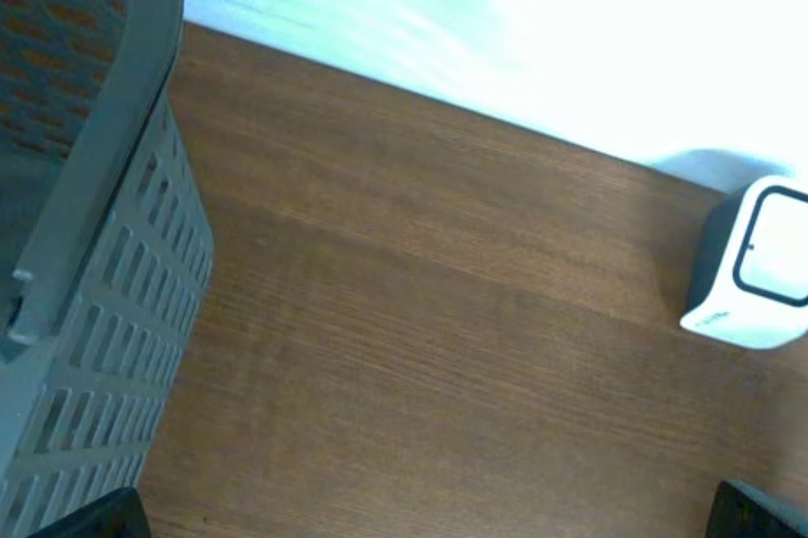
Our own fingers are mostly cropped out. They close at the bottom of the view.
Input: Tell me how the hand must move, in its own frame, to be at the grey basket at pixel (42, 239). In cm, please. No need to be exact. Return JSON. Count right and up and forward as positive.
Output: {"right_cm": -12, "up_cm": 2, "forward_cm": 10}
